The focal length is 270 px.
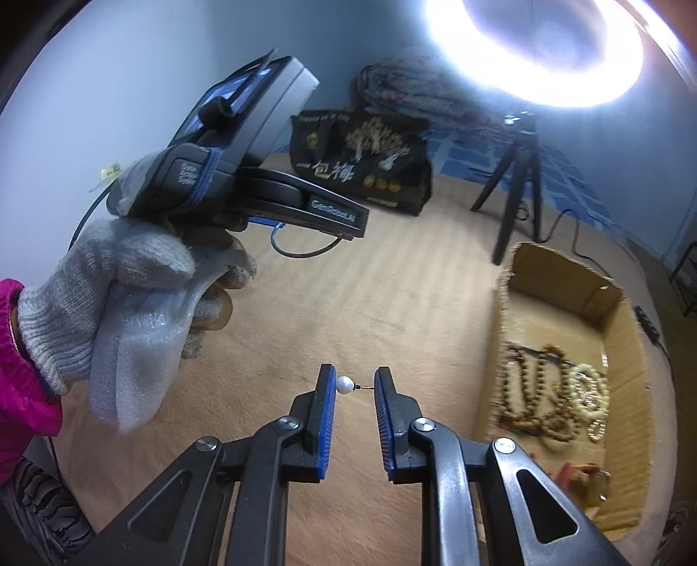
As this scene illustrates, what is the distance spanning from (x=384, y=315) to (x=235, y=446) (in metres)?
0.203

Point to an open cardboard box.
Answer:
(505,304)

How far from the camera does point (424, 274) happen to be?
0.293 meters

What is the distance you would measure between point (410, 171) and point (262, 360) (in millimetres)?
301

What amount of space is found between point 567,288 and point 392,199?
26.8 centimetres

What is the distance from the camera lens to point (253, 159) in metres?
0.103

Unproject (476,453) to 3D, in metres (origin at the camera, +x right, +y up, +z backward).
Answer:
(0.038, -0.046, -0.066)

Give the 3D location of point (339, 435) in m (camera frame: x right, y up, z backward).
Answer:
(-0.009, -0.100, -0.184)

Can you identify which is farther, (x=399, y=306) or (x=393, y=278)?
(x=393, y=278)

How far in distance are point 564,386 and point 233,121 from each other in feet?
1.020

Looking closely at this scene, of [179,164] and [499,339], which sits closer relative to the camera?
[179,164]

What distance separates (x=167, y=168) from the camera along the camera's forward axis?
69 millimetres

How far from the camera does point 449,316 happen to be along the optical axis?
0.833 feet

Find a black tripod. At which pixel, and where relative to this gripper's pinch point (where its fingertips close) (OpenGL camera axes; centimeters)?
[518,183], offset (20.6, 18.4, -13.3)

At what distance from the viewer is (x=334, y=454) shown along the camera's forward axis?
6.86 inches

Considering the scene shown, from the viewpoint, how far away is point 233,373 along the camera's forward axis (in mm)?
219

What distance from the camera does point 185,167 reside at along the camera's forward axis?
75mm

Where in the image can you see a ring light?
[536, 47]

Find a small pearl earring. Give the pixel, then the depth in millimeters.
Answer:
(343, 385), 145 millimeters

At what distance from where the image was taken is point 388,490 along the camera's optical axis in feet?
0.507

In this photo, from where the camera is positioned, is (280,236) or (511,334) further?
(280,236)
